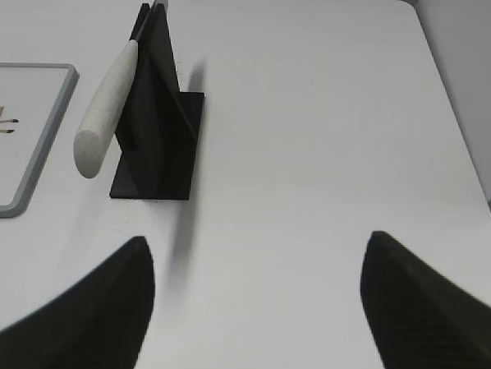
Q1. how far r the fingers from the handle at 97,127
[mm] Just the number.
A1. 189

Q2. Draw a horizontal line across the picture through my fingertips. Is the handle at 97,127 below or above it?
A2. above

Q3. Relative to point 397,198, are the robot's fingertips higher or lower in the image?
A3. lower

